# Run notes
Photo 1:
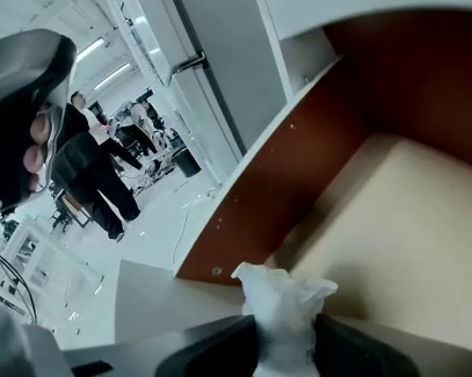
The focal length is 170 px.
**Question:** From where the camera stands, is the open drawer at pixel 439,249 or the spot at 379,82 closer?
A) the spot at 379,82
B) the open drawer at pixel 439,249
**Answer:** B

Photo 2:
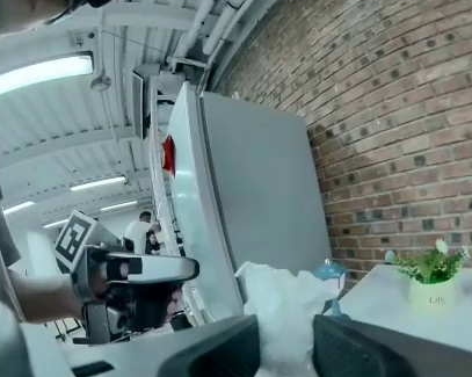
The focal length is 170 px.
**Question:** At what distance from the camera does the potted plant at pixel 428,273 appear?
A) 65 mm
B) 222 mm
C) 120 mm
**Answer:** B

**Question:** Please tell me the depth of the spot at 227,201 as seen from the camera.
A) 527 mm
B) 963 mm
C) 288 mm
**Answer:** A

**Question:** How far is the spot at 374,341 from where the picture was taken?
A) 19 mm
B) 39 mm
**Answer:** B

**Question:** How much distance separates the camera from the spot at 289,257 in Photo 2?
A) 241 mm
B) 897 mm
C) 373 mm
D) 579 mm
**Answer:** D

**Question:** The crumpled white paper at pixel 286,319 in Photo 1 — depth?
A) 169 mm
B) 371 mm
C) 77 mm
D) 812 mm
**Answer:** C

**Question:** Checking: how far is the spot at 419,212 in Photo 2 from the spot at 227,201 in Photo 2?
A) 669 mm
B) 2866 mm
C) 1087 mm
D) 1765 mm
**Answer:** A

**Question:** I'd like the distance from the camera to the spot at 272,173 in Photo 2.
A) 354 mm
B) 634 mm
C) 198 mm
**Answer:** B

